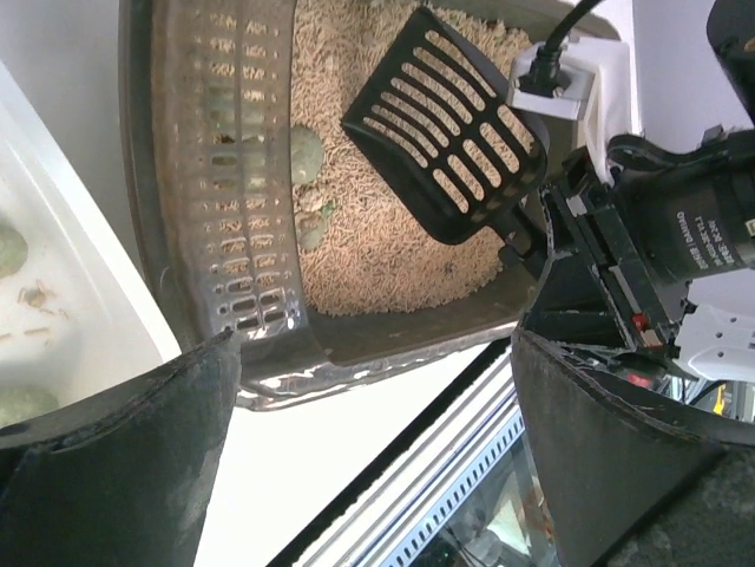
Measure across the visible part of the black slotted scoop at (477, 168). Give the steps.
Actual span ~ 12.8 cm
Opposite edges: (384, 57), (528, 228)
Span in the image = sqrt((528 - 384)**2 + (228 - 57)**2) = 224 px
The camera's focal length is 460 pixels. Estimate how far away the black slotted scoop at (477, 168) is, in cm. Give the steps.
Distance from the camera = focal length * actual span / span in the image = 460 * 12.8 / 224 = 26.3 cm
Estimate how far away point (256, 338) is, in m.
0.24
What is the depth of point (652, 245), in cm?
20.9
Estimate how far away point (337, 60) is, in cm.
28.6
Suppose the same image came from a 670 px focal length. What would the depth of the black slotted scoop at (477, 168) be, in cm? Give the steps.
Distance from the camera = focal length * actual span / span in the image = 670 * 12.8 / 224 = 38.3 cm
